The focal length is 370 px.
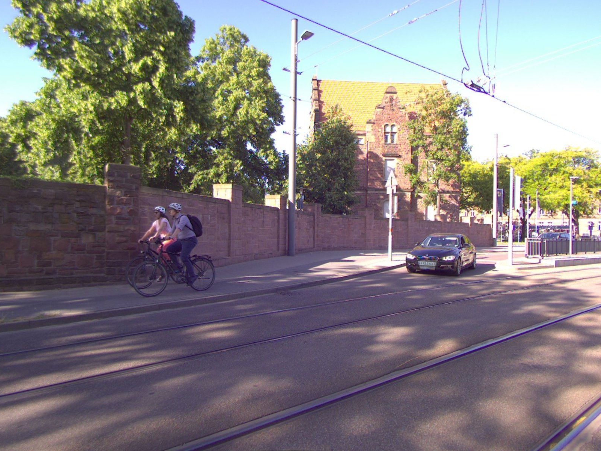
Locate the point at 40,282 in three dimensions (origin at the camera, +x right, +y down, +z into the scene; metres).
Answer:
(-5.66, 1.20, 7.95)

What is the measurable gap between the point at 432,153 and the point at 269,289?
33.1 m

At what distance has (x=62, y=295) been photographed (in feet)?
23.8

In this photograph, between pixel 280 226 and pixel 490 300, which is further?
pixel 280 226

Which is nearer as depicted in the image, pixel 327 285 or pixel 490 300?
pixel 490 300

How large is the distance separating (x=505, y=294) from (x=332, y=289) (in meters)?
4.15

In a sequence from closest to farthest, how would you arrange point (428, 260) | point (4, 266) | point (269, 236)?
point (4, 266) → point (428, 260) → point (269, 236)

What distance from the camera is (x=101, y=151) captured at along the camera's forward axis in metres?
19.1

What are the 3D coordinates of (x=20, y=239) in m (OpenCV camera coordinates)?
(-5.99, 0.29, 7.83)

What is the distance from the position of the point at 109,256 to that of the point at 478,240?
113 ft

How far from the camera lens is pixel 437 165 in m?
37.9

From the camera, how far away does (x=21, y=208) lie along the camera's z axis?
25.7ft

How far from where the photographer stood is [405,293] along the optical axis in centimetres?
877

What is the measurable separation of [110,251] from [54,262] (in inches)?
44.3

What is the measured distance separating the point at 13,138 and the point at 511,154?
6230 cm

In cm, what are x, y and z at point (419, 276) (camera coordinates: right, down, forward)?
(379, 154, 1179)

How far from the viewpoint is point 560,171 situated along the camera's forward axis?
4934 centimetres

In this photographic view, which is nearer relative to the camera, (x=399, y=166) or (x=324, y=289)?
(x=324, y=289)

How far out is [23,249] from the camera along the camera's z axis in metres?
7.85

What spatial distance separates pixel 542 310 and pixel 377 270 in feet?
21.5

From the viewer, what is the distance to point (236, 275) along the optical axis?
10.2 m

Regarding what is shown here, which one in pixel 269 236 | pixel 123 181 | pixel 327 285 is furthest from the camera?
pixel 269 236

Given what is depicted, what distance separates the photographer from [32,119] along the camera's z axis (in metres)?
15.5
